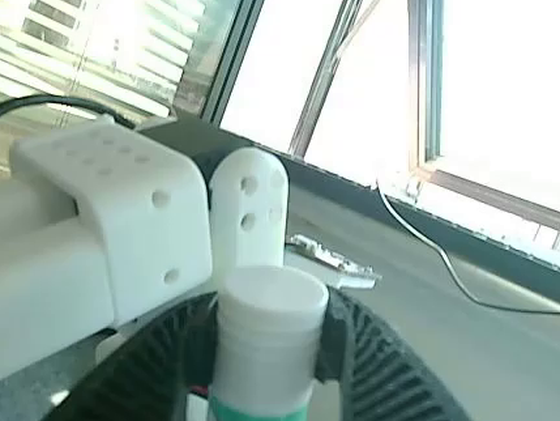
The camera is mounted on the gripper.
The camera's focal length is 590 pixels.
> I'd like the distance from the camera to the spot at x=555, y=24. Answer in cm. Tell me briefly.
Looks like 86.3 cm.
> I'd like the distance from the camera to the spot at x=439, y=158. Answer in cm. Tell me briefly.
Looks like 108.1 cm.
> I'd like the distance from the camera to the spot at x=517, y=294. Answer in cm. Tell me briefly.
Looks like 45.3 cm.
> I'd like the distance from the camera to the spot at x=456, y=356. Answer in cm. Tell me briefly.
Looks like 51.5 cm.
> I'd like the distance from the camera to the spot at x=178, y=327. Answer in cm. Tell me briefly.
Looks like 11.3 cm.
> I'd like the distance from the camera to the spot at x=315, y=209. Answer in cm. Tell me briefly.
Looks like 62.5 cm.
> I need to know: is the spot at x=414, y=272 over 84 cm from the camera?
No.
